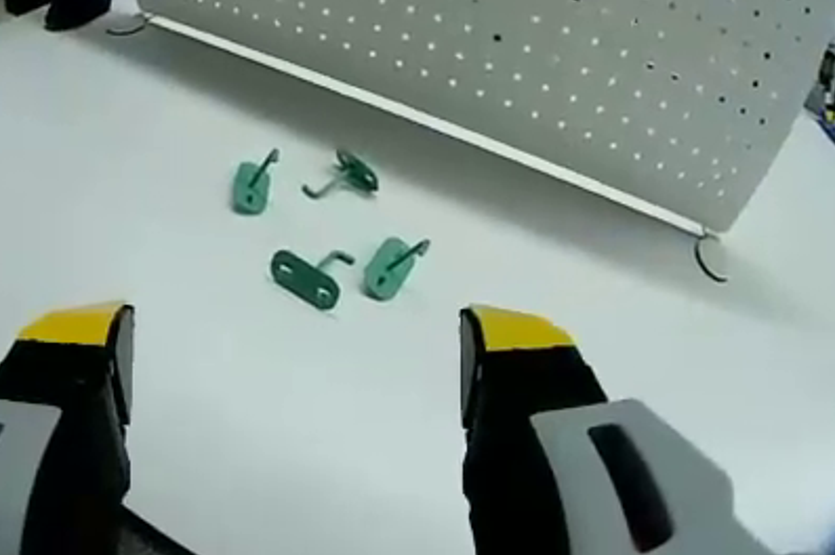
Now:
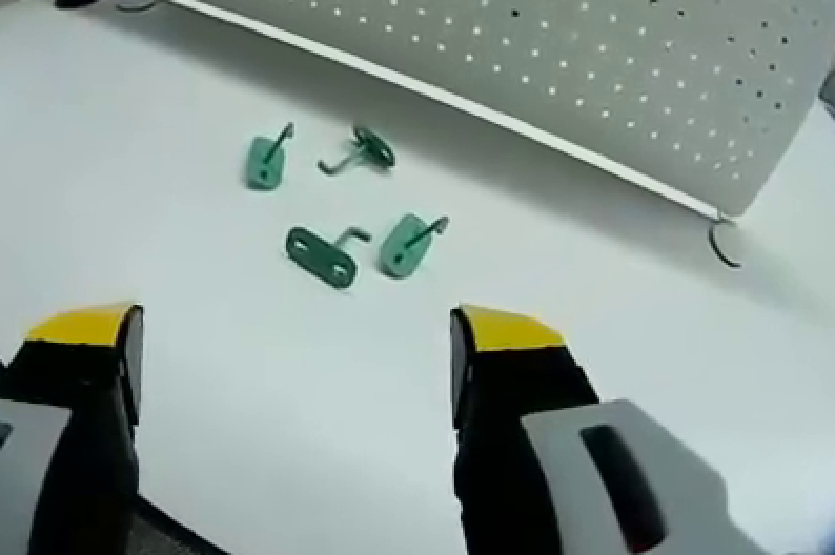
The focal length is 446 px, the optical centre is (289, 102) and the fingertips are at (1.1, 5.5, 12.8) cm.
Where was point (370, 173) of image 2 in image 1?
[353, 197]
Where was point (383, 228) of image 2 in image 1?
[367, 251]
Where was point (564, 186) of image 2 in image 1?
[548, 207]
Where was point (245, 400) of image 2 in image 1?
[232, 418]
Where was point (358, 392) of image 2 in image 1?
[342, 410]
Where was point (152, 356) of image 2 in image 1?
[141, 363]
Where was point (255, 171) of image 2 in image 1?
[241, 195]
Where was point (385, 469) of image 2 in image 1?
[368, 484]
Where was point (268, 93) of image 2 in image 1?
[253, 118]
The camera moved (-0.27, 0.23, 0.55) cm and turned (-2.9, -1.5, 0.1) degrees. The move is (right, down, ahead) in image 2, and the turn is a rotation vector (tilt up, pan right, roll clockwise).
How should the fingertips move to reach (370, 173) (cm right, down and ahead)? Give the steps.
Same point in image 1: (353, 197)
Lens distortion: small
Without the rotation = (353, 197) rotated by (2.9, 1.5, -0.1) degrees = (364, 174)
Shift in x = 364 − 370 = -6 px, too small to triangulate
Estimated depth ≈ 30.7 cm
Right of the camera ≈ 5.7 cm
Down from the camera ≈ 5.0 cm
From the fingertips = (right, down, depth) − fingertips = (5.7, 5.0, 30.7) − (1.1, 5.5, 12.8) = (4.6, -0.5, 17.9) cm
Between the fingers? no
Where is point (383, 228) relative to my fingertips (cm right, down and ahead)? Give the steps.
Same point in image 1: (367, 251)
Lens distortion: small
Without the rotation = (367, 251) rotated by (2.9, 1.5, -0.1) degrees = (378, 227)
Shift in x = 378 − 383 = -5 px, too small to triangulate
Estimated depth ≈ 26.7 cm
Right of the camera ≈ 5.9 cm
Down from the camera ≈ 7.9 cm
From the fingertips = (right, down, depth) − fingertips = (5.9, 7.9, 26.7) − (1.1, 5.5, 12.8) = (4.8, 2.4, 13.9) cm
Between the fingers? no
